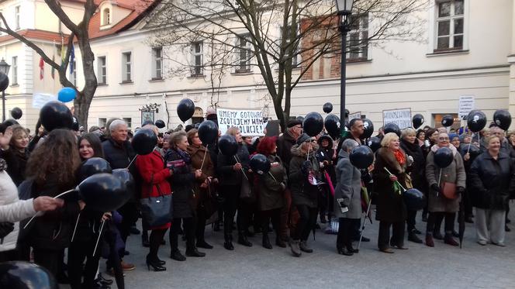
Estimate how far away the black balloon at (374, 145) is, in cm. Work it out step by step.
Edges: (374, 136), (374, 152)
Real size ≈ 30.9 cm
Size in the image = 152 - 136 = 16 px
Focal length ≈ 470 px
Depth = focal length · real size / size in the image = 470 · 30.9 / 16 = 907.7 cm
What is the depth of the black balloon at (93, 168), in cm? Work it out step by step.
Edges: (79, 172), (109, 163)
Real size ≈ 25.0 cm
Size in the image = √((109 - 79)² + (172 - 163)²) = 31 px
Depth = focal length · real size / size in the image = 470 · 25.0 / 31 = 379.0 cm
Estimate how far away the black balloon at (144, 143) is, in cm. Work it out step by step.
Edges: (144, 128), (144, 155)
Real size ≈ 29.8 cm
Size in the image = 155 - 128 = 27 px
Depth = focal length · real size / size in the image = 470 · 29.8 / 27 = 518.7 cm
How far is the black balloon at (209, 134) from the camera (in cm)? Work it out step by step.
Edges: (208, 120), (208, 144)
Real size ≈ 34.9 cm
Size in the image = 144 - 120 = 24 px
Depth = focal length · real size / size in the image = 470 · 34.9 / 24 = 683.5 cm
